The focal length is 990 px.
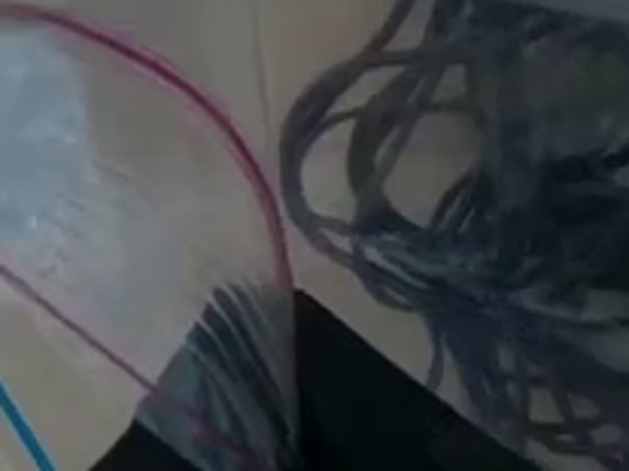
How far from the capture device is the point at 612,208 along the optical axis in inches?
7.37

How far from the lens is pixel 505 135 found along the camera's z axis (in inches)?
7.73

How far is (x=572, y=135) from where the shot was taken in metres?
0.192

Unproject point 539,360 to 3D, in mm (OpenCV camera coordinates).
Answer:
(41, 23, 190)

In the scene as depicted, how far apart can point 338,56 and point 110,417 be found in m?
0.096

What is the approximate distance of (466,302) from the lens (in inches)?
7.72

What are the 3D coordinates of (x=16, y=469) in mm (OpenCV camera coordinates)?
(-72, 56, 233)

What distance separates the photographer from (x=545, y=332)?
19.0cm

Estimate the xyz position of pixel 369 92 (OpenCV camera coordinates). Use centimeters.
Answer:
(1.1, -3.0, 20.9)

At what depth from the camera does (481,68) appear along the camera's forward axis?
7.87 inches

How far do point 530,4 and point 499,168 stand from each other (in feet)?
0.108

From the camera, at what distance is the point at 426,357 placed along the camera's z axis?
0.199 m

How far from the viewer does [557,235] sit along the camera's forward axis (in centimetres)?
19.0

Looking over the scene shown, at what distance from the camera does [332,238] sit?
20.8 cm

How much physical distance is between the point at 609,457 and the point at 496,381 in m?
0.023
